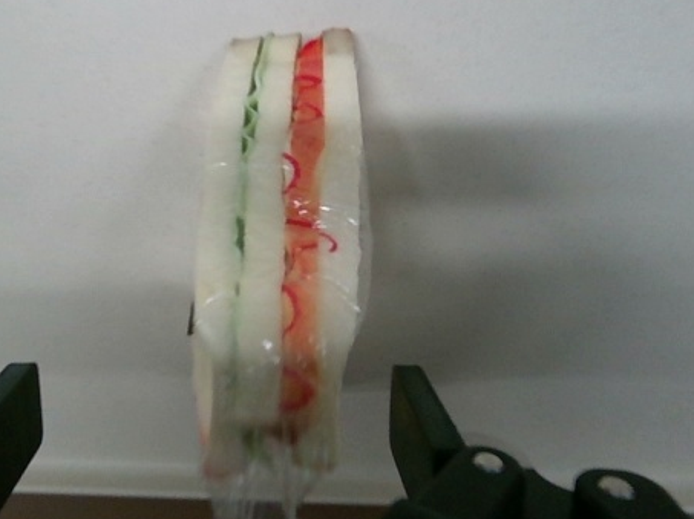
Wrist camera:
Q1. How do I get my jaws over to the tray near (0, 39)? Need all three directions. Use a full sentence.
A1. To land the fingertips on the tray, translate the gripper 9.2 cm to the left, 9.6 cm up and 8.8 cm forward.

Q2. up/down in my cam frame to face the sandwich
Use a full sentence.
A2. In the gripper's camera frame, the direction toward the sandwich is up.

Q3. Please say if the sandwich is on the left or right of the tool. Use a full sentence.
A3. To reach the sandwich, the hand has to go right.

